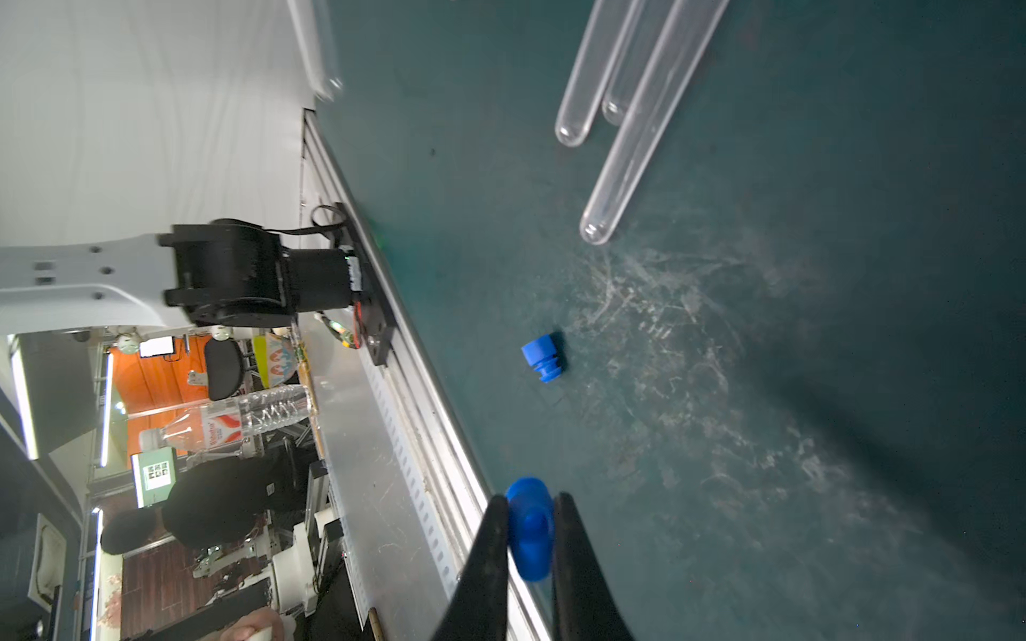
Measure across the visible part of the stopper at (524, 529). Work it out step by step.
Physical size ≈ 1.1 cm
Edge pixels: (508, 531), (554, 528)
Apparent size = √((554 - 508)² + (531 - 528)²) = 46 px
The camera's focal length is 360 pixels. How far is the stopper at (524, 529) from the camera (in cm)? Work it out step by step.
Distance from the camera = focal length × physical size / apparent size = 360 × 1.1 / 46 = 8.6 cm
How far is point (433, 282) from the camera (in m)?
0.285
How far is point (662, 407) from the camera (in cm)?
14.5
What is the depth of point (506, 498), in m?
0.095
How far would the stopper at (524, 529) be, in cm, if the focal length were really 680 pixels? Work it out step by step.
Distance from the camera = focal length × physical size / apparent size = 680 × 1.1 / 46 = 16.3 cm
